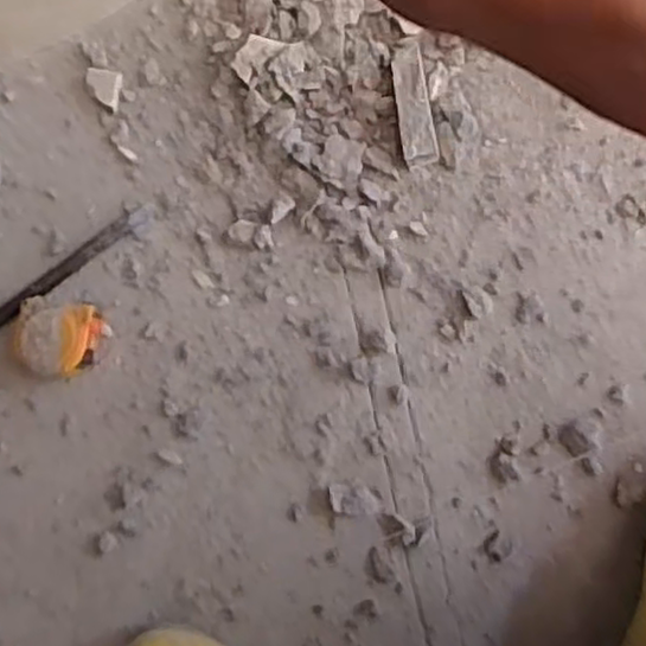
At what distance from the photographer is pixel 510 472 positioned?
25.37 inches

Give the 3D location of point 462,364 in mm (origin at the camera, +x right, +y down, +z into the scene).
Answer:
(110, 33, 649)

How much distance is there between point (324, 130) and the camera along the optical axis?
651mm

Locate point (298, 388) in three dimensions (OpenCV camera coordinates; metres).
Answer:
(-0.020, 0.052, 0.663)

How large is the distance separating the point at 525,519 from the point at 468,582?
66mm

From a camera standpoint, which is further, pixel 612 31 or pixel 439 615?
pixel 439 615

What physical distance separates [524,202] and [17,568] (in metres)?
0.52

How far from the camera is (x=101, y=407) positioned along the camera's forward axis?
27.09 inches

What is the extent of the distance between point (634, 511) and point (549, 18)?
54.3cm

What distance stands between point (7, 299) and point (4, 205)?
0.258 feet

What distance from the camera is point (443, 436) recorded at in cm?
65.2

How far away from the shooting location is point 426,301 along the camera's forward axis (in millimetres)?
649

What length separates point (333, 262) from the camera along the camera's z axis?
659 millimetres

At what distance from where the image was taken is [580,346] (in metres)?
0.63

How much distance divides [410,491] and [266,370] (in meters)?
0.15

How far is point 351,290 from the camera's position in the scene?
0.66 metres

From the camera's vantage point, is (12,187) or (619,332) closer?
(619,332)

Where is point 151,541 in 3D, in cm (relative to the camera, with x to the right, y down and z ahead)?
(-13.8, 17.5, 67.7)

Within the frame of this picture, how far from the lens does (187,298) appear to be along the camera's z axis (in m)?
0.68

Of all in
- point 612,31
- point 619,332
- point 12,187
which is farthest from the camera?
point 12,187

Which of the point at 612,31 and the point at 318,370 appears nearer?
the point at 612,31

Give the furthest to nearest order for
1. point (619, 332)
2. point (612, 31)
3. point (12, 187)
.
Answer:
1. point (12, 187)
2. point (619, 332)
3. point (612, 31)

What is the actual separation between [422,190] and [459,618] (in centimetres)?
33.5
